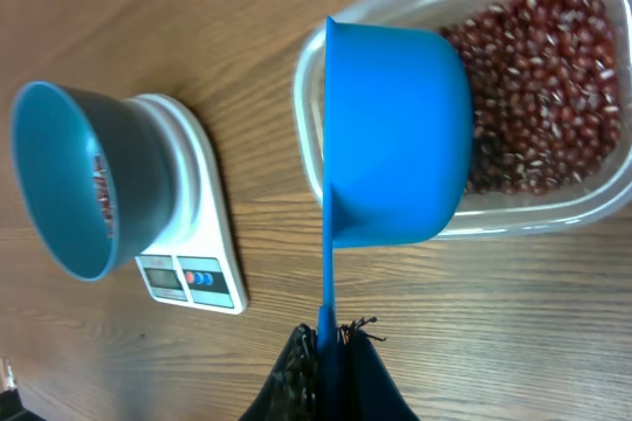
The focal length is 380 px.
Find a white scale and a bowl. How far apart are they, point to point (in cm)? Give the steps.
White scale: at (189, 269), depth ≈ 38.6 cm
Bowl: at (93, 121), depth ≈ 27.1 cm
Offset across the image ≈ 12.7 cm
Depth offset = 38.6 − 27.1 = 11.5 cm
Total distance = √(offset across the image² + depth offset²) = √(12.7² + 11.5²) = 17.1 cm
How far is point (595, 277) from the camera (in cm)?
21.3
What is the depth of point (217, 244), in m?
0.351
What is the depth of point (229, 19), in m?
0.313
